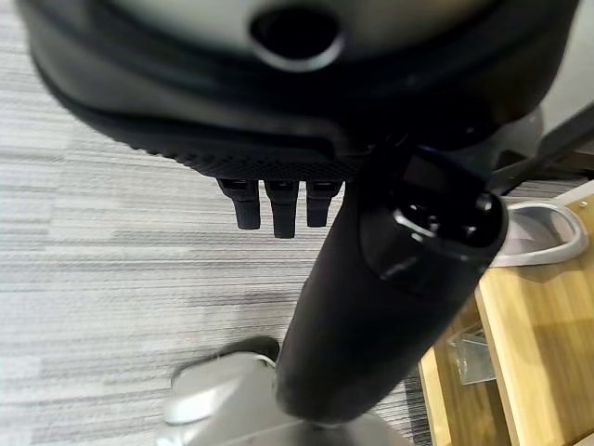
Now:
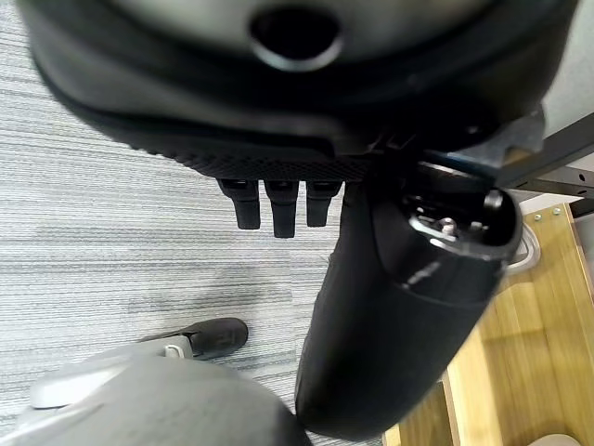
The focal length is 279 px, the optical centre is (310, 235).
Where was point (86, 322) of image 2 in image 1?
[153, 314]
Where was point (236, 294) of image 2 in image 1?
[280, 291]
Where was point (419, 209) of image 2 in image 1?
on the gripper
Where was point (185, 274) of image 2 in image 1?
[236, 272]
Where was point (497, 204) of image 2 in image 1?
on the gripper
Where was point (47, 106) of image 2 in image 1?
hidden
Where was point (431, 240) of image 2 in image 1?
on the gripper
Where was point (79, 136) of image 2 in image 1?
hidden
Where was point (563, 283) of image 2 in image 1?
out of view
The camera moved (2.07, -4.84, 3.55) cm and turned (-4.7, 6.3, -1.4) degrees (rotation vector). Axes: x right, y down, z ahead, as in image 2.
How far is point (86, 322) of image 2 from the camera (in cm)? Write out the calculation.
In image 1: (153, 314)
Lens distortion: small
Corrected for the turn = (153, 314) rotated by (4.7, -6.3, 1.4) degrees = (112, 290)
Parallax in y = 290 - 322 = -32 px
Pixels from centre = 290 - 235 = 55 px
Depth = (focal length * move down - pixels from centre * move ahead) / parallax = (279 * (-4.84) - 55 * 3.55) / (-32) = (-1350.36 - 195.25) / (-32) = -1545.61 / (-32) = 48.3 cm
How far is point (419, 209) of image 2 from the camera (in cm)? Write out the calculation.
In image 1: it moves with the camera, so can't triangulate
Estimated depth: about 5.6 cm
